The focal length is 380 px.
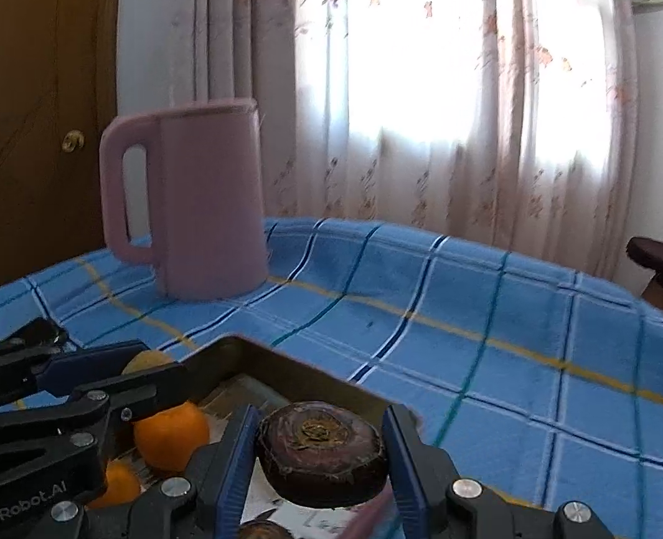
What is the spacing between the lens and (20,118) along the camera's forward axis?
694 mm

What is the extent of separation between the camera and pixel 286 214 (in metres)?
1.069

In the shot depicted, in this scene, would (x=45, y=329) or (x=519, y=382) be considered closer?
(x=519, y=382)

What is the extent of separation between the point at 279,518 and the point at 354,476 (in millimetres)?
109

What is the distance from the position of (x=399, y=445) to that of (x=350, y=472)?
0.016 metres

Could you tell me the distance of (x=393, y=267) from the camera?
404mm

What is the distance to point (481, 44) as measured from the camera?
1.099 meters

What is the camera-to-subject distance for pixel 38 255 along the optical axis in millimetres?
829

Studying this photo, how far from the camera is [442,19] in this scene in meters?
1.035

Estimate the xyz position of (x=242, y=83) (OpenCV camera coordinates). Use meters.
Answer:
(-0.222, -0.486, 0.888)

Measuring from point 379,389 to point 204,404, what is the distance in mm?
127

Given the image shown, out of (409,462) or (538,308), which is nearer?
(409,462)

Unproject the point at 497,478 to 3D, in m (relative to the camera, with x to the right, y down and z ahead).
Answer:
(0.102, 0.121, 0.188)

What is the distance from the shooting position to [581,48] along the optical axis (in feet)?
4.395

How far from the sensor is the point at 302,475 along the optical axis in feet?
0.304

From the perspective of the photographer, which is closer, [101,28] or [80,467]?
[80,467]

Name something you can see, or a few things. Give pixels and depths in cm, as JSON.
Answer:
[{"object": "dark brown flat fruit", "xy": [321, 460], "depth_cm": 9.6}, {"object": "orange", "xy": [172, 435], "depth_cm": 18.0}]

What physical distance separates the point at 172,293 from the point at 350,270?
0.201 m
